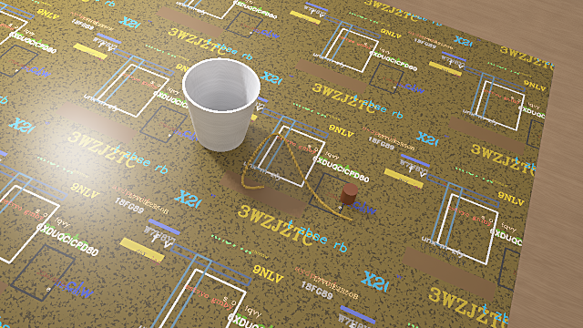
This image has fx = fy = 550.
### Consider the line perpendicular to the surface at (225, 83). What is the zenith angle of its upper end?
~81 deg

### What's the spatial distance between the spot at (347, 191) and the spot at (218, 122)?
~17.3 cm

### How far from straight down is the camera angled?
~38 deg

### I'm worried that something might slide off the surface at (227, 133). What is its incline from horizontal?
~81 deg

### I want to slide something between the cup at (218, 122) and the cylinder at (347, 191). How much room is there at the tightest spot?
~14.0 cm

